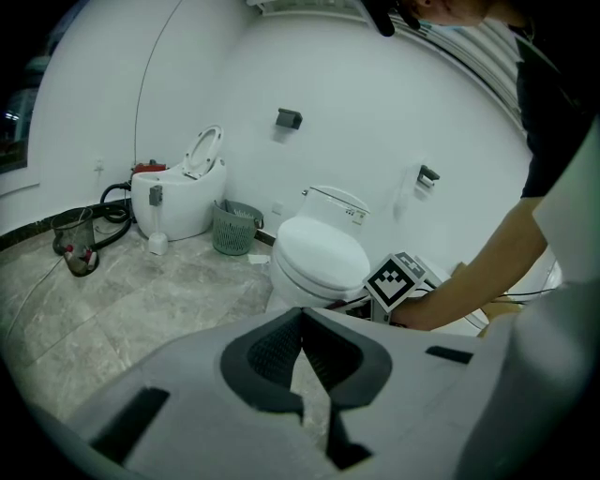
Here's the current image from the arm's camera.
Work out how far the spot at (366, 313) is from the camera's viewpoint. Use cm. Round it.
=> around 21 centimeters
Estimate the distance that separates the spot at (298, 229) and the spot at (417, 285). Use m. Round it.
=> around 0.40 meters
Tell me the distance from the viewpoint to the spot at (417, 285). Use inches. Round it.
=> around 6 inches
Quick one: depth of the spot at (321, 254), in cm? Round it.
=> around 39 centimeters
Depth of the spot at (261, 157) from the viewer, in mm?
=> around 1075 millimeters
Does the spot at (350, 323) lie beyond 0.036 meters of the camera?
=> yes
